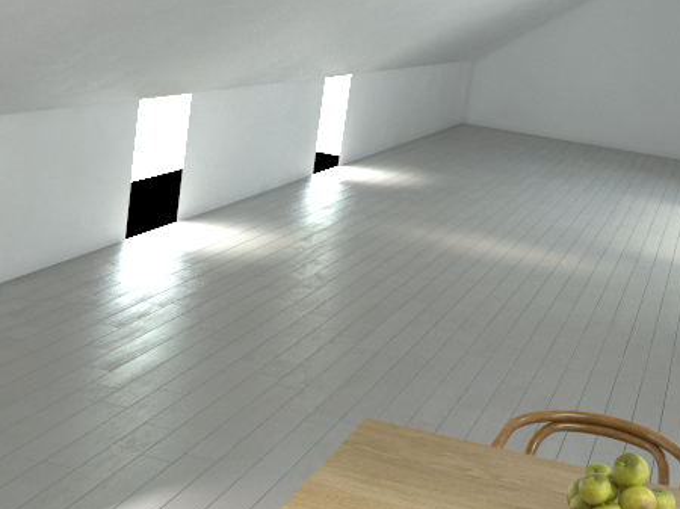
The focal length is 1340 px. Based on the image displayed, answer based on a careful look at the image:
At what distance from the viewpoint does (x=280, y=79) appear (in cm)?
1081

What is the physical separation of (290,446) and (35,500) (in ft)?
3.86

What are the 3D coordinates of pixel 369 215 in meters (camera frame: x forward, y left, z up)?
(10.73, -0.24, 0.31)

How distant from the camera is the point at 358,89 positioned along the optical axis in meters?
13.4

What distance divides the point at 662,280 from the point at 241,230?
3101 mm

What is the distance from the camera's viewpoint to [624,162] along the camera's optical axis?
1726 centimetres

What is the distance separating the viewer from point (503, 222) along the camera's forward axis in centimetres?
1130

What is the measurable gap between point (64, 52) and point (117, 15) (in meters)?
0.35

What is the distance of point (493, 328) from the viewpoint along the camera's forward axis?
765 centimetres

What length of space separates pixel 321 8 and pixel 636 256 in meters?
3.64

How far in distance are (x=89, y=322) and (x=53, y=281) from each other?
77 centimetres

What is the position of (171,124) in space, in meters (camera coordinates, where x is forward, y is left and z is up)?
(23.18, 2.90, 2.24)

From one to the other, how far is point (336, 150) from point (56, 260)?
1641cm

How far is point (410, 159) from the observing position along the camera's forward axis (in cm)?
1451

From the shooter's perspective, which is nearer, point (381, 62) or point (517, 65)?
point (381, 62)

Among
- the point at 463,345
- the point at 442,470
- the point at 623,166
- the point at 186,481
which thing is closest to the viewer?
the point at 442,470

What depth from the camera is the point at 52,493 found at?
4533mm

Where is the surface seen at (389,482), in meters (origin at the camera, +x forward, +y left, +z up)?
(2.86, -0.11, -0.49)

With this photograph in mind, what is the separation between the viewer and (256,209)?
10294 mm

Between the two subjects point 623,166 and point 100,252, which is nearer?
point 100,252

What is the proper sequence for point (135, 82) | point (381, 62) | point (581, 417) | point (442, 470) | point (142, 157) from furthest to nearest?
point (142, 157), point (381, 62), point (135, 82), point (581, 417), point (442, 470)

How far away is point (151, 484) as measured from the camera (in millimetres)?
4729

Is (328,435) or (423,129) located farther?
(423,129)
